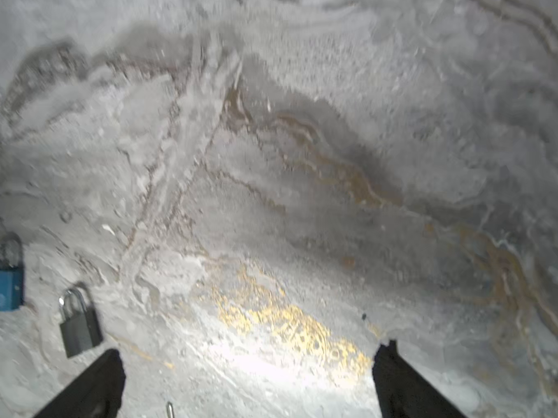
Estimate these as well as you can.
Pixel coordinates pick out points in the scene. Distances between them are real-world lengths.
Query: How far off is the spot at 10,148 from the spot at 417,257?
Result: approx. 36.5 centimetres
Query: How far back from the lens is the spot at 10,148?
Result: approx. 24.8 centimetres
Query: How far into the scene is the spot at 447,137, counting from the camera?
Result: approx. 16.3 centimetres
